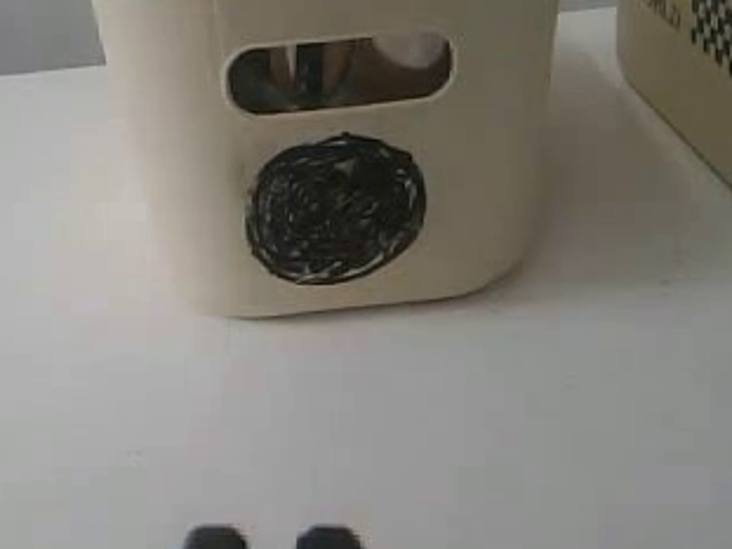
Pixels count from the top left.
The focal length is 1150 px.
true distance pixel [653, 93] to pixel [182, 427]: 31 centimeters.
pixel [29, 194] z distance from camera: 58 centimeters.
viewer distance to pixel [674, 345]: 45 centimeters.
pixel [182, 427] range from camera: 42 centimeters.
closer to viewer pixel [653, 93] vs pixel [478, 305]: Pixel [478, 305].
